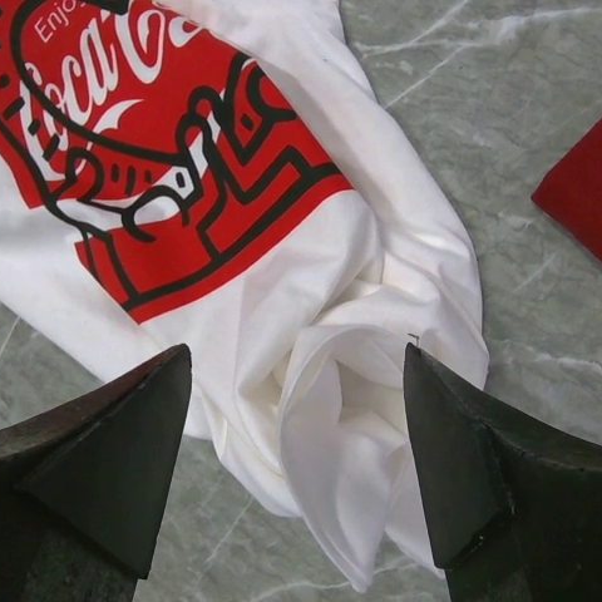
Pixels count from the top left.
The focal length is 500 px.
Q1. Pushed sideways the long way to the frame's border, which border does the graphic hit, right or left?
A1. right

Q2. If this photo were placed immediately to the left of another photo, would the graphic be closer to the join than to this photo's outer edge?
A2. no

